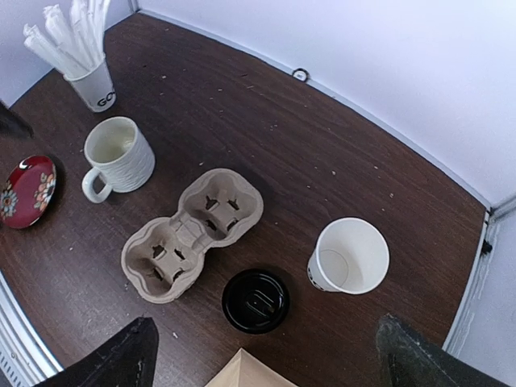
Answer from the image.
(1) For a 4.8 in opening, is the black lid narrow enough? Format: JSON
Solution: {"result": true}
